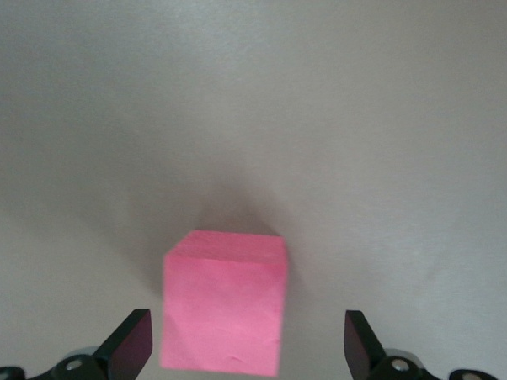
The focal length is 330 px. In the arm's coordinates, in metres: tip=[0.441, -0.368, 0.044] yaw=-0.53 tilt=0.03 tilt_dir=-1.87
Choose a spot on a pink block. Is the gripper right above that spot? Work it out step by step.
Pink block: pixel (226, 277)
Going straight down, the gripper lands at: (248, 328)
Offset right in the image ≈ -0.009 m
Offset up in the image ≈ 0.028 m
Image right, in the arm's axes = (cos(yaw), sin(yaw)) = (cos(-0.53), sin(-0.53)) = (0.863, -0.506)
Image up, in the arm's axes = (-sin(yaw), cos(yaw)) = (0.506, 0.863)
Move = offset right × image right + offset up × image up = -0.009 × (0.863, -0.506) + 0.028 × (0.506, 0.863) = (0.006, 0.029) m
New position = tip + move = (0.441, -0.368) + (0.006, 0.029) = (0.447, -0.339) m
Distance to move = √(0.006² + 0.029²) = 0.030 m
Lined up (within 0.02 m)? 0.030 ≥ 0.02, so no
